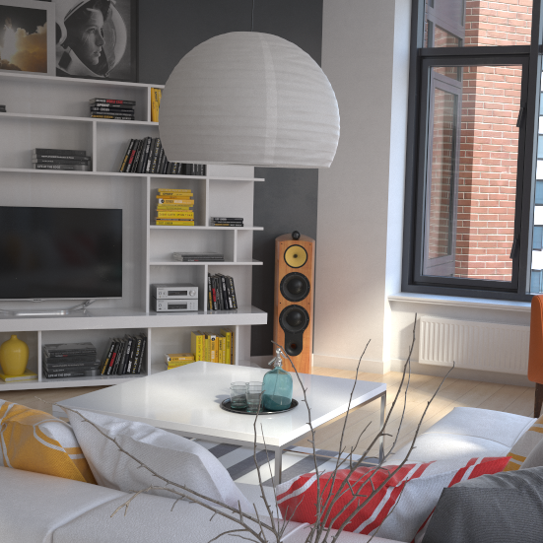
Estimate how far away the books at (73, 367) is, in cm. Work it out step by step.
Edge pixels: (42, 366), (98, 365)
Actual span: about 38.3 cm
Apparent span = sqrt((98 - 42)^2 + (366 - 365)^2) = 56 px
Focal length: about 870 px
Distance = focal length * actual span / apparent span = 870 * 38.3 / 56 = 595.0 cm
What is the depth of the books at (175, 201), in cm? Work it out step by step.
Edge pixels: (157, 200), (193, 203)
Actual span: about 25.6 cm
Apparent span = sqrt((193 - 157)^2 + (203 - 200)^2) = 36 px
Distance = focal length * actual span / apparent span = 870 * 25.6 / 36 = 618.7 cm
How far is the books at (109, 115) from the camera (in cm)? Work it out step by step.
Edge pixels: (89, 114), (134, 116)
Actual span: about 30.4 cm
Apparent span = sqrt((134 - 89)^2 + (116 - 114)^2) = 45 px
Distance = focal length * actual span / apparent span = 870 * 30.4 / 45 = 587.7 cm
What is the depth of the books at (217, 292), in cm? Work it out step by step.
Edge pixels: (213, 274), (219, 309)
Actual span: about 26.0 cm
Apparent span = sqrt((219 - 213)^2 + (309 - 274)^2) = 36 px
Distance = focal length * actual span / apparent span = 870 * 26.0 / 36 = 628.3 cm
